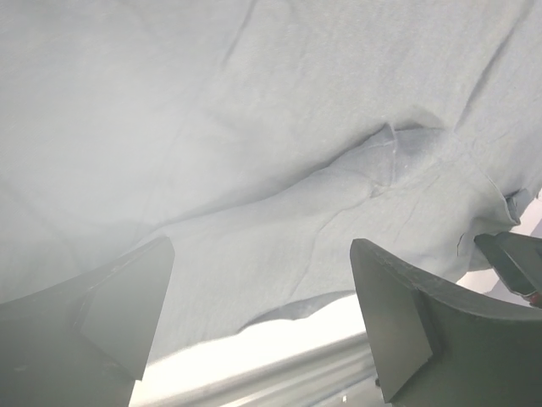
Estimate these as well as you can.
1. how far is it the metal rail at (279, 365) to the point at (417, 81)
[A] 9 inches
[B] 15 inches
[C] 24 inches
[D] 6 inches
[A] 9 inches
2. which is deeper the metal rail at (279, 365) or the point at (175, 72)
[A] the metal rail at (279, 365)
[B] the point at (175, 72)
[A] the metal rail at (279, 365)
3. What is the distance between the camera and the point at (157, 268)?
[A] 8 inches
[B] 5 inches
[B] 5 inches
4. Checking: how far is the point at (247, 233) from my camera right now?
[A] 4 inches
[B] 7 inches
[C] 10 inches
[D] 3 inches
[B] 7 inches
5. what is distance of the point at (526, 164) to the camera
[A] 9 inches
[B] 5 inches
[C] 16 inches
[C] 16 inches
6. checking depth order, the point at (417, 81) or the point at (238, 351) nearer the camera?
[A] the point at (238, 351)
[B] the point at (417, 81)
[B] the point at (417, 81)
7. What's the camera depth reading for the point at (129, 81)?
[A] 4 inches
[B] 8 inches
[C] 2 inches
[A] 4 inches
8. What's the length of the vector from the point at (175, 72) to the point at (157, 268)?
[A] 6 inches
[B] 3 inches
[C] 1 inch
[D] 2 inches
[B] 3 inches
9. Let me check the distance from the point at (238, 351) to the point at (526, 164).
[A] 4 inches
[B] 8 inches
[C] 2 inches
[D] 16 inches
[D] 16 inches
